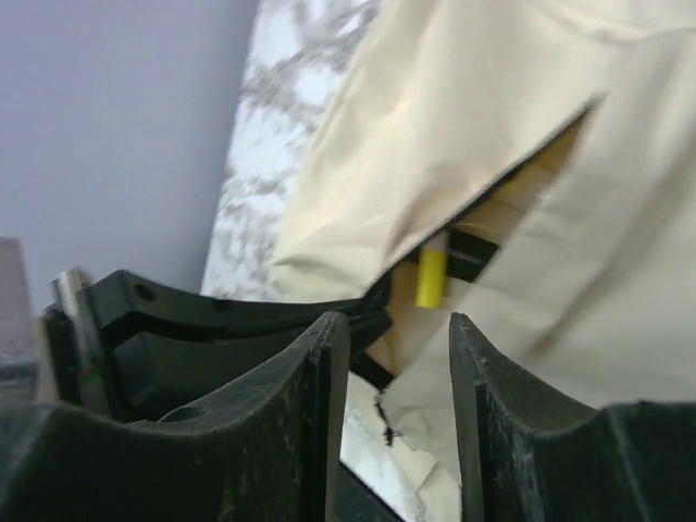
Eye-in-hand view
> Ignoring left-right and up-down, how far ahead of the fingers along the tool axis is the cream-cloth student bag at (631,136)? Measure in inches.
roughly 3 inches
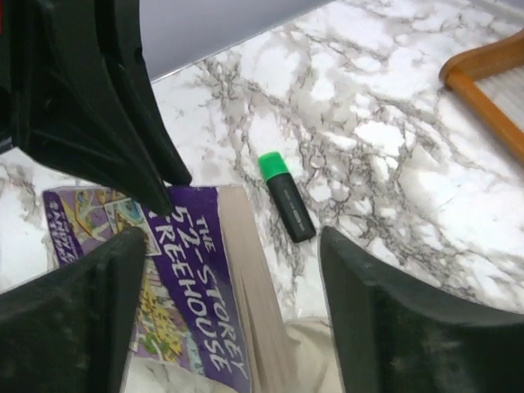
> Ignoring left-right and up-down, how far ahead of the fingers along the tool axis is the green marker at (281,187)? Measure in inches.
roughly 7 inches
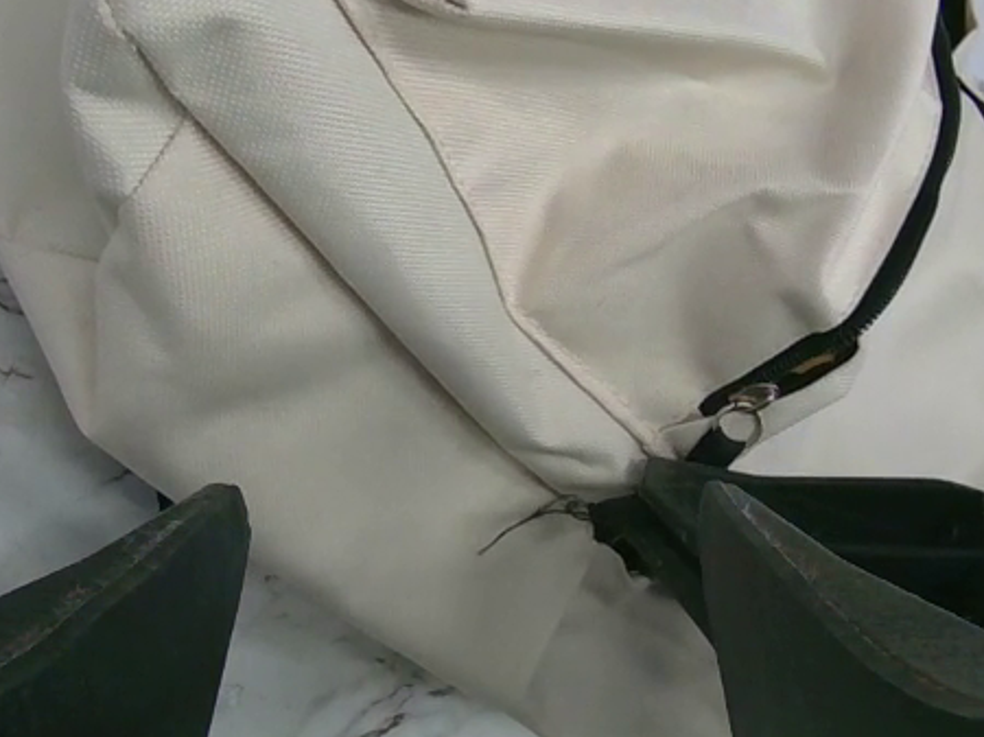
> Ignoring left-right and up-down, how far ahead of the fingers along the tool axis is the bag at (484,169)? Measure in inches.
roughly 3 inches
